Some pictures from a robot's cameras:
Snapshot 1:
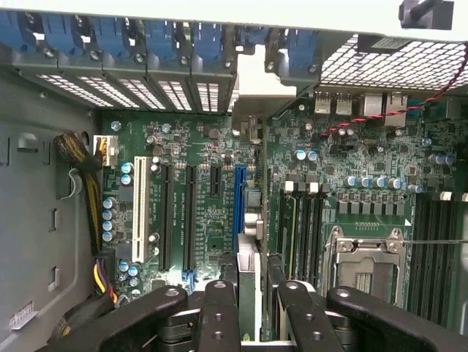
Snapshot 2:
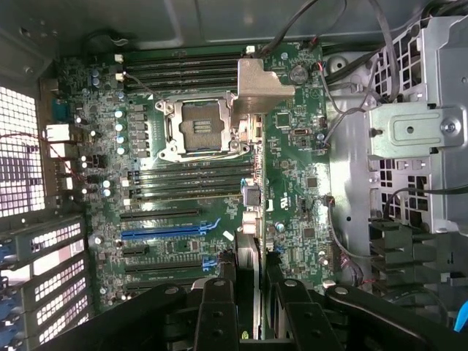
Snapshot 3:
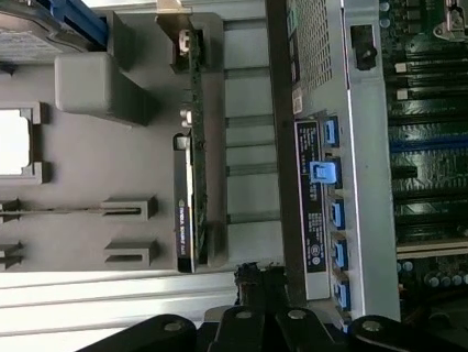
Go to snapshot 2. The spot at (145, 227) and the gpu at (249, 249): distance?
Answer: 8.6 inches
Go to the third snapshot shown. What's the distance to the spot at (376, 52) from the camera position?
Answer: 7.0 inches
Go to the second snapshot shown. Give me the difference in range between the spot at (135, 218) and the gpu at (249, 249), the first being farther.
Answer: 7.4 inches
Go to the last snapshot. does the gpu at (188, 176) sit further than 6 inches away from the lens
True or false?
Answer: true
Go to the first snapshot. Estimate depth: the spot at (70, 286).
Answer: 8.2 inches
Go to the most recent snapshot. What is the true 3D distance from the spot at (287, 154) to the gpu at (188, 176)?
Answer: 3.8 inches
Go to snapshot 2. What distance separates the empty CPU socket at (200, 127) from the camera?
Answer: 12.8 inches
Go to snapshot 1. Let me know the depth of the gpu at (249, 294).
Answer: 5.0 inches
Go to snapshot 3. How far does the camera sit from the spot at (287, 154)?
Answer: 13.4 inches
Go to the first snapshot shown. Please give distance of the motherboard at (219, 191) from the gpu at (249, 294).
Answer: 4.8 inches
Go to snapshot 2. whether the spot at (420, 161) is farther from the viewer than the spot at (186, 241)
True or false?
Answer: false
